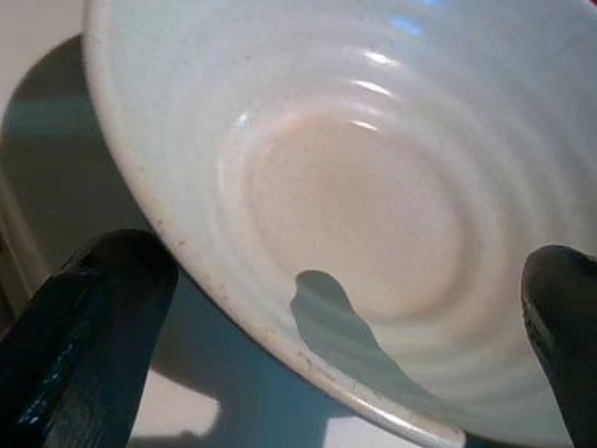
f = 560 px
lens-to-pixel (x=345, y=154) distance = 17.5 cm
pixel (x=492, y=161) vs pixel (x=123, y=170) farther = Pixel (x=492, y=161)
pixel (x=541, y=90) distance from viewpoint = 17.8 cm
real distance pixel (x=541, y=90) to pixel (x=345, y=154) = 6.7 cm
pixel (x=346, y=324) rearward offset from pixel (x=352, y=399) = 6.3 cm
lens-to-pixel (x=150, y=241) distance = 9.2 cm
